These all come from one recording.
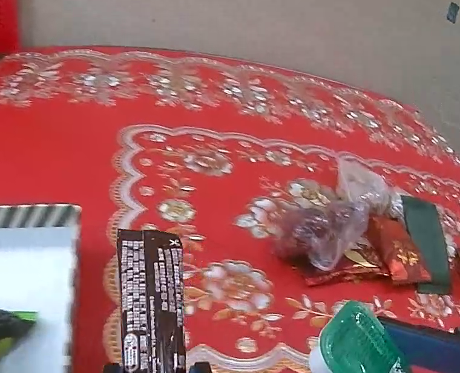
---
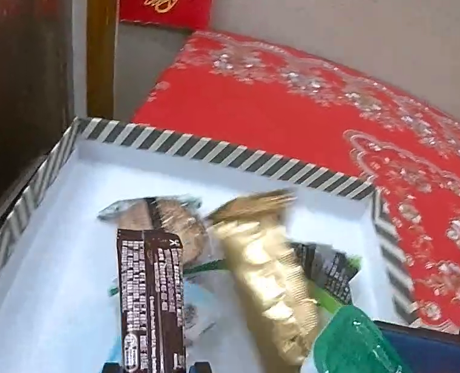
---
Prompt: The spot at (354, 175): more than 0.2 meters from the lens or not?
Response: yes

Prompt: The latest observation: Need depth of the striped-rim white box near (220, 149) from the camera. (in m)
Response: Around 0.253 meters.

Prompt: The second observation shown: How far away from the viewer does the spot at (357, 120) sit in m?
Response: Approximately 0.468 meters.

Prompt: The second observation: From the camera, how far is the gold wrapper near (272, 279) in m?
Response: Around 0.162 meters.

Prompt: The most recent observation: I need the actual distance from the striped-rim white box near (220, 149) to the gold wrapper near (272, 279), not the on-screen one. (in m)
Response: They're about 0.115 meters apart.

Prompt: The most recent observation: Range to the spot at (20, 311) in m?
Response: Somewhere near 0.157 meters.

